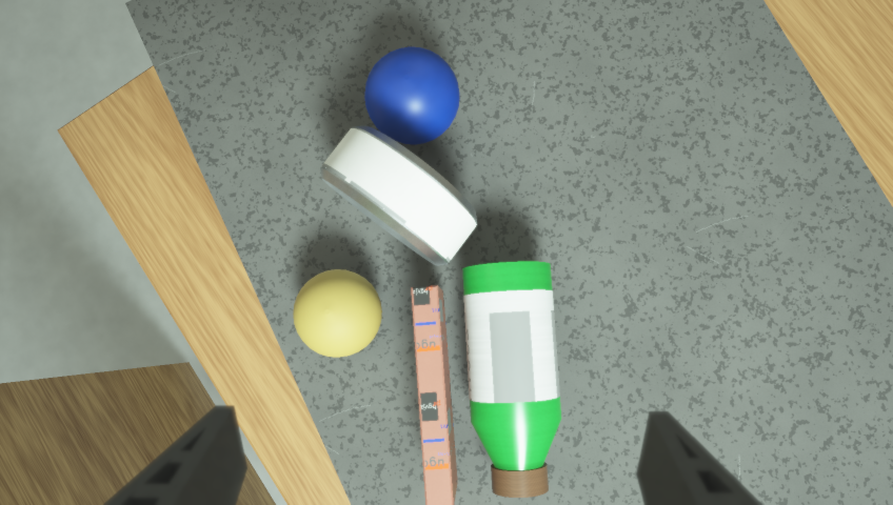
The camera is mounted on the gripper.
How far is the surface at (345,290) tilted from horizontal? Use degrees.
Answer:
about 36°
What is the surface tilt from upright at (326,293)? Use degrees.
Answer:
about 65°
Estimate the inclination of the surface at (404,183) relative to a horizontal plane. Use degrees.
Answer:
about 11°
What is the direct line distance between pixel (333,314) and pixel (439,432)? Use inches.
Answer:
about 3 inches
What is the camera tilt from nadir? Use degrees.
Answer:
about 8°
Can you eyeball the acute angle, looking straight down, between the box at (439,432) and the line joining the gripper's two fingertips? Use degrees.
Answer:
about 85°
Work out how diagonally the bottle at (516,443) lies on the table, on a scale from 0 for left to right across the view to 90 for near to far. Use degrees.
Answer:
about 87°
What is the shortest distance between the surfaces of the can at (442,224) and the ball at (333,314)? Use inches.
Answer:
about 1 inch
